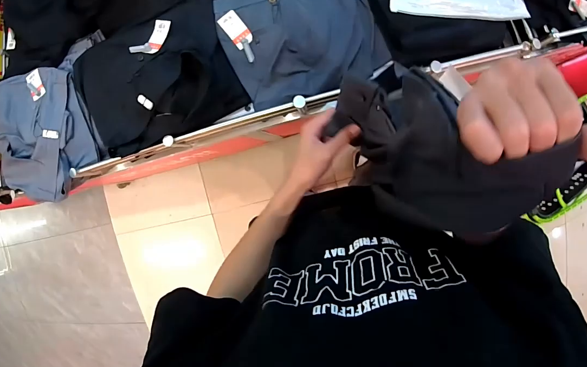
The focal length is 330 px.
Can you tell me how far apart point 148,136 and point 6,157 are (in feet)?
1.46

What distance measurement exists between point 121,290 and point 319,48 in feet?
5.43

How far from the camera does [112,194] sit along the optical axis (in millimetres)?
1529

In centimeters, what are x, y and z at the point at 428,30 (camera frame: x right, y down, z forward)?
(28.7, -30.9, 60.0)

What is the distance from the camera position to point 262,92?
0.72 metres

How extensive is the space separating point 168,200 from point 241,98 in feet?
3.02

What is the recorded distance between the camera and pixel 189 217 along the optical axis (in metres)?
1.51

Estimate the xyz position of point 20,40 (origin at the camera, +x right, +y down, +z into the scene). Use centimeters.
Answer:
(-83.0, -41.6, 69.2)

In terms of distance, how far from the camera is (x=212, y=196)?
4.966 feet

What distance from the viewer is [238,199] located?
1595mm

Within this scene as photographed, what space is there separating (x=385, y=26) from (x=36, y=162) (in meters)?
0.93

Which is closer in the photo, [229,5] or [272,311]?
[272,311]

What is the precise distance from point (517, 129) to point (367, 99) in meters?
0.21

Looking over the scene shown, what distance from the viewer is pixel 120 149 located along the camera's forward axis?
674 mm

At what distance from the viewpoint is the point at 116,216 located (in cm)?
154.7

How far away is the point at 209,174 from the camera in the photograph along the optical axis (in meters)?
1.54

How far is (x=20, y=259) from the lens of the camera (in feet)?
5.50

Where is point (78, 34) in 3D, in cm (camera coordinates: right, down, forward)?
(-57.0, -38.5, 68.4)

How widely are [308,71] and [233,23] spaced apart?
0.682 feet
